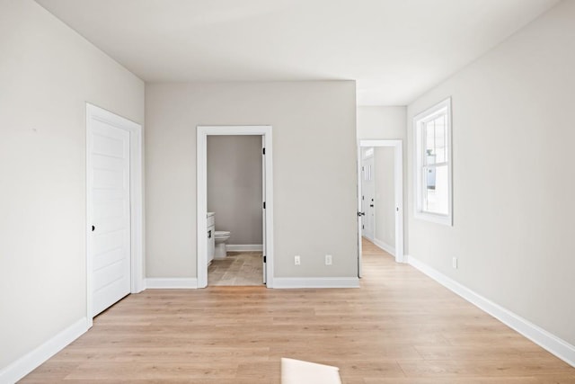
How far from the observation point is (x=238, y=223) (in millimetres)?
7336

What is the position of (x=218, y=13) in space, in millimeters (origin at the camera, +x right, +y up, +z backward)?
(-544, 1408, -2727)

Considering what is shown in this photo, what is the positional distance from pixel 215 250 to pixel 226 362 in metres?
4.11

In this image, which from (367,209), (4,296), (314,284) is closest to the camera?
(4,296)

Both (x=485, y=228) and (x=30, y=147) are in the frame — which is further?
(x=485, y=228)

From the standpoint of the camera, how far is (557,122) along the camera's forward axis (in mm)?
2627

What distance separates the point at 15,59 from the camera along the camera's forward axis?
2318mm

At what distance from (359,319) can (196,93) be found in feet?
10.8

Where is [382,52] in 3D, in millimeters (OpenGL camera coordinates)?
(968, 1422, -3518)

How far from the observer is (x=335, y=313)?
136 inches

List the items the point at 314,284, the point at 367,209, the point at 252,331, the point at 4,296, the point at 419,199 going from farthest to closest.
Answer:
the point at 367,209, the point at 419,199, the point at 314,284, the point at 252,331, the point at 4,296

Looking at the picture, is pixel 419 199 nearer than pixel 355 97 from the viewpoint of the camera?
No

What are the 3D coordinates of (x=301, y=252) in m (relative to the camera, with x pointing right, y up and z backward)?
(0.18, -0.77, -4.39)

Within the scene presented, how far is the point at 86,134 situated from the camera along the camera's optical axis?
10.1ft

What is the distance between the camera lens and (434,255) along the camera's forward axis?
15.5 ft

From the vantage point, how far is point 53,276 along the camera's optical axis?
2.64 m

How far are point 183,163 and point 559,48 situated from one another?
153 inches

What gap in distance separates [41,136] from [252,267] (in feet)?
12.0

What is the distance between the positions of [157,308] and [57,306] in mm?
1113

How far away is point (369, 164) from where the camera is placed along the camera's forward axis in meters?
8.37

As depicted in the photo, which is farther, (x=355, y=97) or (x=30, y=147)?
(x=355, y=97)

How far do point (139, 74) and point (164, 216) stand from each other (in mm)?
1747

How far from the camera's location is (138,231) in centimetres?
423
